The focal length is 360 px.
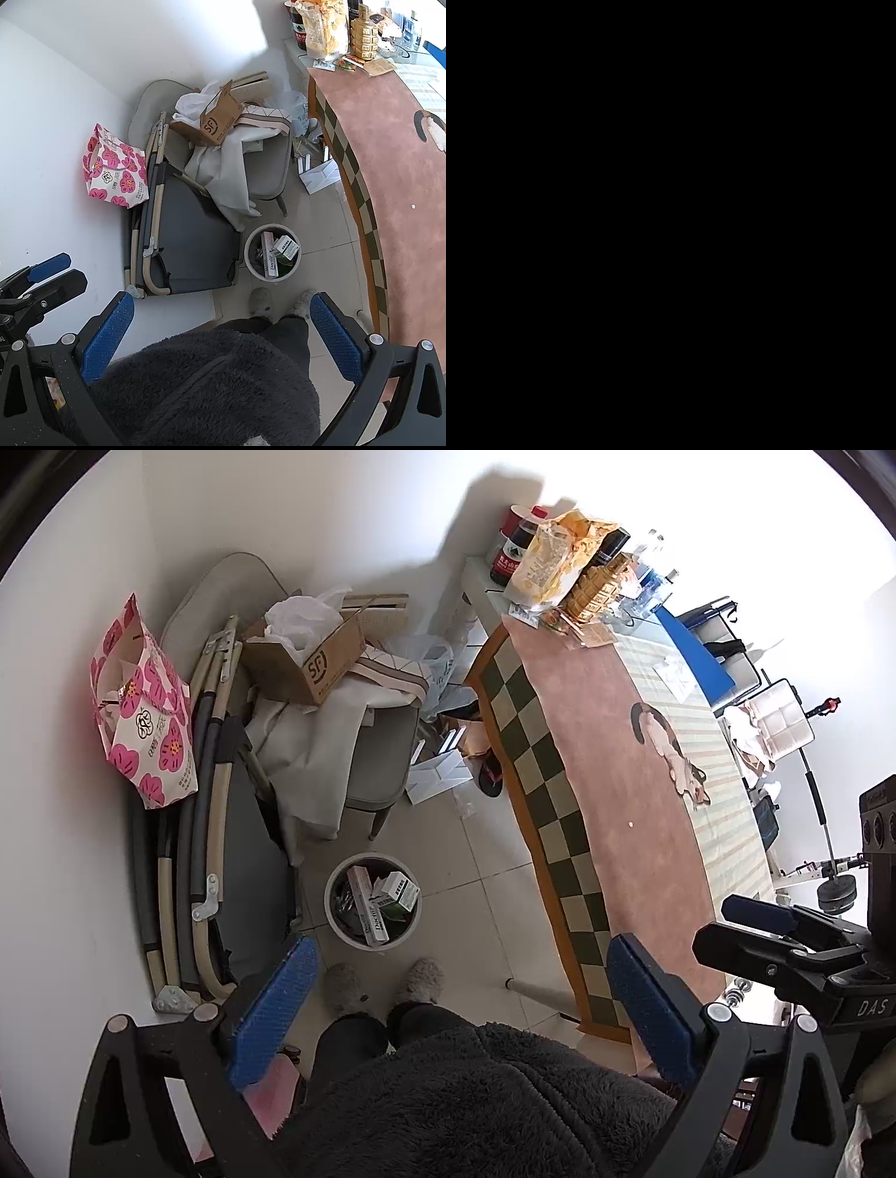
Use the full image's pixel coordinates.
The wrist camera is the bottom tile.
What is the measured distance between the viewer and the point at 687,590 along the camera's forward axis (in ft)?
3.165

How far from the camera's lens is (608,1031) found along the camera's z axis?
57.8 cm

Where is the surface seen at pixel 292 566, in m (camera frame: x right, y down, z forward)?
(-0.353, -0.559, 0.618)

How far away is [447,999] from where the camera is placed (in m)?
1.124

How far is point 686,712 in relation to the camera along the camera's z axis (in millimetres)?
806

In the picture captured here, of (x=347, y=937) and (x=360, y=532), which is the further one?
(x=347, y=937)

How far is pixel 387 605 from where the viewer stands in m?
0.829

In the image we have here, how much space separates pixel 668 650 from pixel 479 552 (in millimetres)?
643

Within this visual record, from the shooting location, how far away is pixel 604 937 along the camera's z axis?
1.936ft

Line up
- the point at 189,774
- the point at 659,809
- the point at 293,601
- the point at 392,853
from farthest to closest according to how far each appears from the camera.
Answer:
the point at 392,853, the point at 659,809, the point at 293,601, the point at 189,774

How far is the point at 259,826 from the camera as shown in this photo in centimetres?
66.3

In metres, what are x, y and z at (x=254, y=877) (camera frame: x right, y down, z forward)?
(-0.386, 0.125, 0.640)

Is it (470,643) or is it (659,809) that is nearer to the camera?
(659,809)

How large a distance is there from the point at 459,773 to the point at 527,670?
2.481ft

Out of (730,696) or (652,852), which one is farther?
(730,696)

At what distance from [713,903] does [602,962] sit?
310 mm

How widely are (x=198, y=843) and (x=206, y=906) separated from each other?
0.085m

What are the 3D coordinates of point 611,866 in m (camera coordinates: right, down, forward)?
(0.276, 0.089, 0.563)

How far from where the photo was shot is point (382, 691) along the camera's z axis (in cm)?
74.4

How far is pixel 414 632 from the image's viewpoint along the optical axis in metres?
0.992

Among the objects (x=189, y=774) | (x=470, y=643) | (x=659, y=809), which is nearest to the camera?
(x=189, y=774)

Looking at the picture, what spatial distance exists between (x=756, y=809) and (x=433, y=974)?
242.1 cm

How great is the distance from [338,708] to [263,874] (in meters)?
0.383
